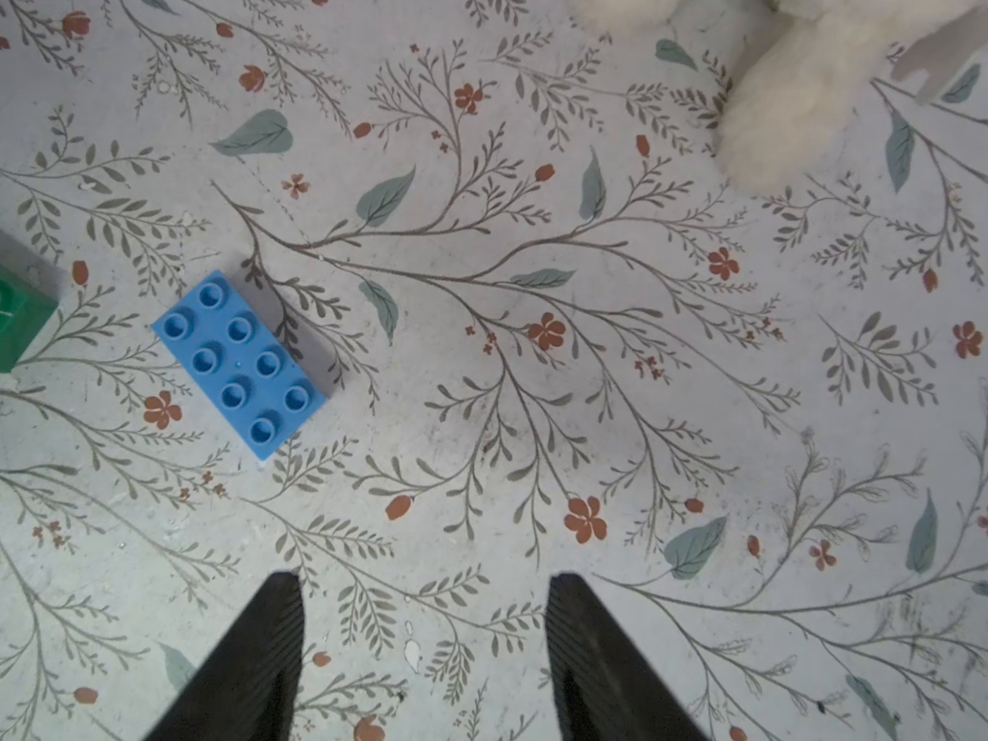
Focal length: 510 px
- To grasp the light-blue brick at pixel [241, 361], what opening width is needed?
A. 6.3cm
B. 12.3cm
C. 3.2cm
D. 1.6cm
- C.
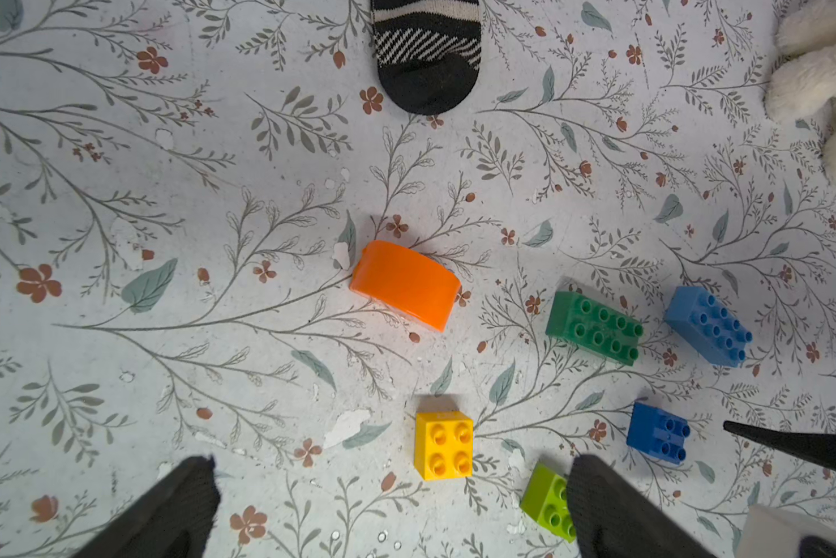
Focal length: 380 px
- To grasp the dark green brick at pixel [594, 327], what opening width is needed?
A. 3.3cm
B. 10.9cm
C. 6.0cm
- A.
